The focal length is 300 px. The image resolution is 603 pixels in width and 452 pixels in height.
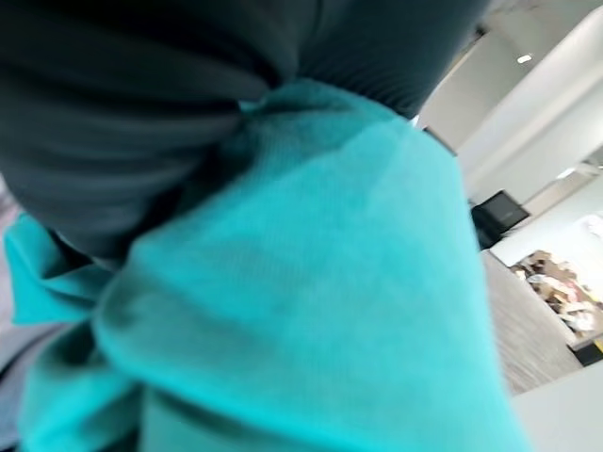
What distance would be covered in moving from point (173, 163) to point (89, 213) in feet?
0.072

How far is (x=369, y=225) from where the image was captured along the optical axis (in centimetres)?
6.8

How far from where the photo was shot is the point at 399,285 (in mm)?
67

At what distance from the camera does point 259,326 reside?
6.1 centimetres

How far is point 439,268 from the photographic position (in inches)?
2.81

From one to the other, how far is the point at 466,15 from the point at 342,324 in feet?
0.233

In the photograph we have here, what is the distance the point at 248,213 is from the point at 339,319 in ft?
0.098

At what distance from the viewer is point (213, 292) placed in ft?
0.199

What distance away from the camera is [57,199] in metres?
0.061

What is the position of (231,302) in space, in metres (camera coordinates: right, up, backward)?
(-0.011, -0.013, -0.061)

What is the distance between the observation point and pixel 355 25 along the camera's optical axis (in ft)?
0.209

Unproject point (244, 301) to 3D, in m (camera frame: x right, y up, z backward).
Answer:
(-0.009, -0.013, -0.061)

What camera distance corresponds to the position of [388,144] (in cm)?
7.3

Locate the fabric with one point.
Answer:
[311,283]
